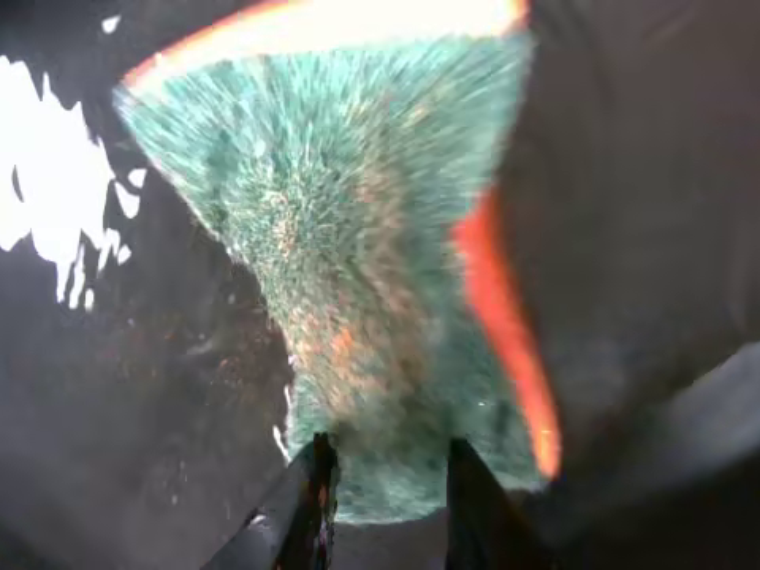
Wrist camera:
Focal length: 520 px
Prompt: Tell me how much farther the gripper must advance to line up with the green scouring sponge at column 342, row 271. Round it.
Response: 0.02 meters

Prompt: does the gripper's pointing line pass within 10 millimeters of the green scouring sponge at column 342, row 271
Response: Nope

